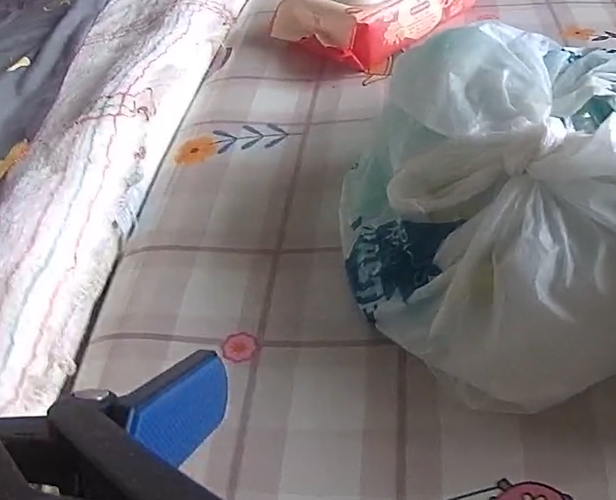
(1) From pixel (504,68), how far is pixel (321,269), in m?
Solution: 0.163m
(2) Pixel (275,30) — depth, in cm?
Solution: 60.8cm
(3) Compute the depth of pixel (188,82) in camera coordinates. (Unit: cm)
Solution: 54.8cm
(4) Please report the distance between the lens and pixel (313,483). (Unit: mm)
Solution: 295mm
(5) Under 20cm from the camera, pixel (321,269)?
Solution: no
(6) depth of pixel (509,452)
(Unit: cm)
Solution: 28.3cm
